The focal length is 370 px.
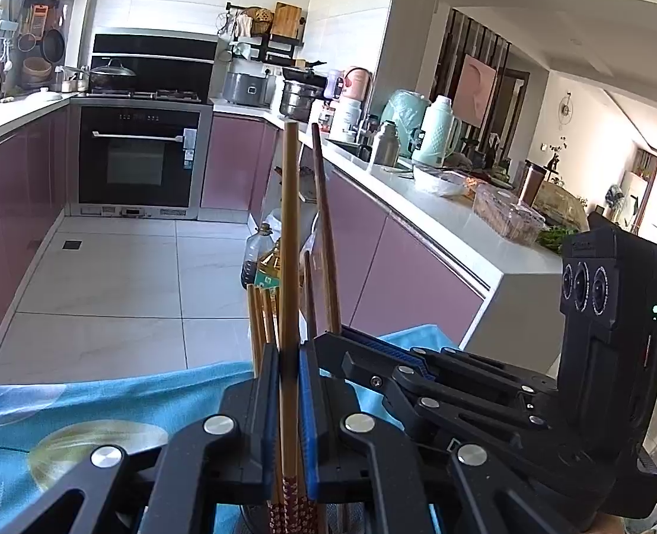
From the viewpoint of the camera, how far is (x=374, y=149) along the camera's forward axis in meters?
1.28

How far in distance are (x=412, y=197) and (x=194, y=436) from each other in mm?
933

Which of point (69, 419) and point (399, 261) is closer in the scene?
point (69, 419)

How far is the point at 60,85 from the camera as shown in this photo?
167.6 centimetres

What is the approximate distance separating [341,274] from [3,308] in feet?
4.25

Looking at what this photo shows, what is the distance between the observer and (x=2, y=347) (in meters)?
0.93

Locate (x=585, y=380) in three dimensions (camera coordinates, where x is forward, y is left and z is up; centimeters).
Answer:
(10.8, -9.8, -4.2)

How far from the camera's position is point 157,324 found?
1381mm

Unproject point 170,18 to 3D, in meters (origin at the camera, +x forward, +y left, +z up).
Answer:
(1.939, 1.049, 1.745)

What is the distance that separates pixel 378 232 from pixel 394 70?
40.04 inches

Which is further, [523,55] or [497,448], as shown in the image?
[523,55]

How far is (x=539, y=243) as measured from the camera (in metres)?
0.92

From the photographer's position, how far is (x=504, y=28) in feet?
9.57

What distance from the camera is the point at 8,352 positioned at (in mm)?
938

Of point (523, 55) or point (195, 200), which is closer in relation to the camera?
point (195, 200)

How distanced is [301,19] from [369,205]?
206.5cm

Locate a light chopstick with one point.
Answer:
[291, 245]

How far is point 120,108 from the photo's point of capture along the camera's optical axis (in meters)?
1.71
